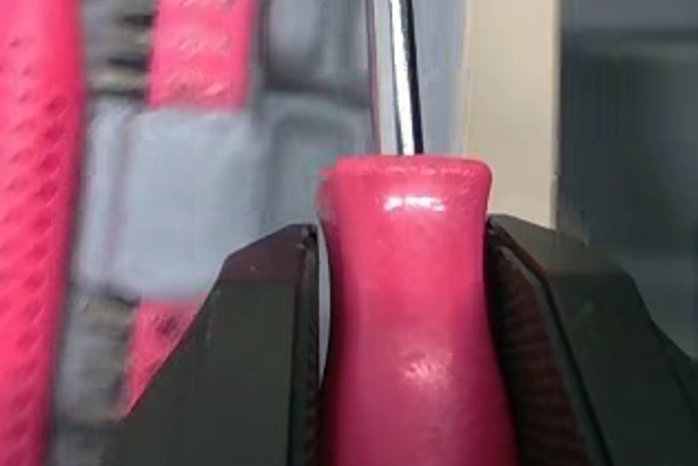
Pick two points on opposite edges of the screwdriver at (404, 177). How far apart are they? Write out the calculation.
Real size ≈ 1.8 cm
Endpoints: (322, 185), (487, 170)
Size in pixels = √((487 - 322)² + (185 - 170)²) = 166 px
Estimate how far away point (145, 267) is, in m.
0.150
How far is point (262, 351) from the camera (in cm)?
6.9
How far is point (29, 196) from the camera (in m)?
0.141
